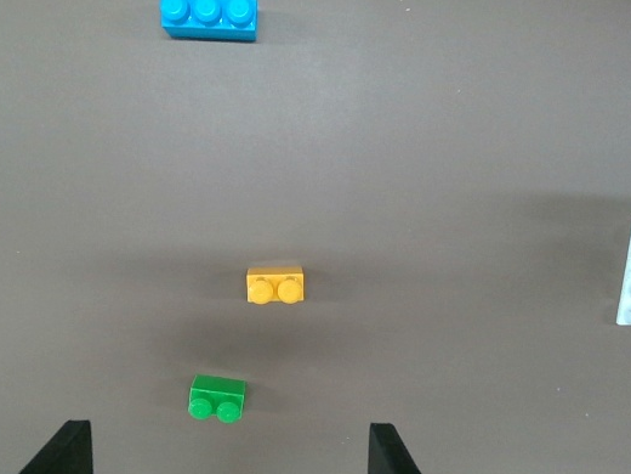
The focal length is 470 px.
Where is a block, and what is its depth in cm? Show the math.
Location: (205, 16)
Edge pixels: (162, 13), (258, 18)
Size in the image = sqrt((258 - 162)**2 + (18 - 13)**2) = 96 px
Actual size ~ 9.4 cm
Depth = focal length * actual size / size in the image = 470 * 9.4 / 96 = 46.0 cm
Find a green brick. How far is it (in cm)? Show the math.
Location: (214, 395)
Edge pixels: (189, 395), (243, 402)
Size in the image = sqrt((243 - 189)**2 + (402 - 395)**2) = 54 px
Actual size ~ 6.2 cm
Depth = focal length * actual size / size in the image = 470 * 6.2 / 54 = 54.0 cm
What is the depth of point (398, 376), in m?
0.572
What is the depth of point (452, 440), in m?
0.589
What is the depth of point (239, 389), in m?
0.552
